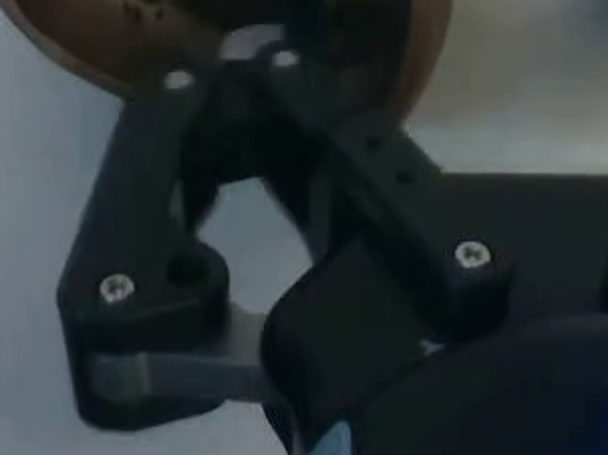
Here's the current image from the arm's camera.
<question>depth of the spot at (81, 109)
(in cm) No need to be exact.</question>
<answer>From the lens, the spot at (81, 109) is about 28 cm away.</answer>
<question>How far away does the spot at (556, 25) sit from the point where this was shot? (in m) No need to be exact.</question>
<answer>The spot at (556, 25) is at a depth of 0.26 m.</answer>
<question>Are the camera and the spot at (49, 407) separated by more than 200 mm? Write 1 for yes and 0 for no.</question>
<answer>1</answer>
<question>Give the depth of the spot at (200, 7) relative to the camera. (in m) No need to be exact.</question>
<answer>The camera sees the spot at (200, 7) at a depth of 0.26 m.</answer>
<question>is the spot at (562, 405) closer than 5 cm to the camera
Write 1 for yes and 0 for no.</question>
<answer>0</answer>
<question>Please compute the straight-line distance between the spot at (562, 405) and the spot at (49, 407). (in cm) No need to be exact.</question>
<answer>The segment joining the spot at (562, 405) and the spot at (49, 407) has a length of 26 cm.</answer>
